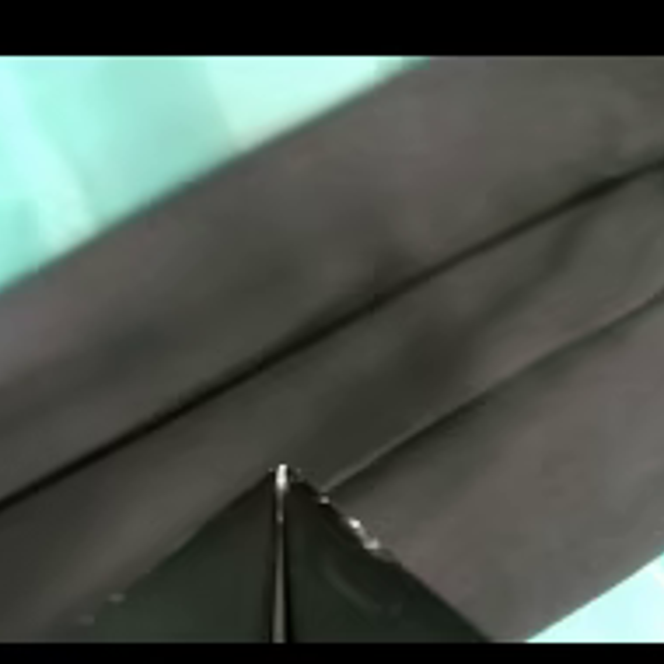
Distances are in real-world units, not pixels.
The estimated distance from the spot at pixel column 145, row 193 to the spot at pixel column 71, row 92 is 3 cm.
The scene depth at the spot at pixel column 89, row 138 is 21 cm.
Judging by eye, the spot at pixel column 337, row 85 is 24 cm from the camera.
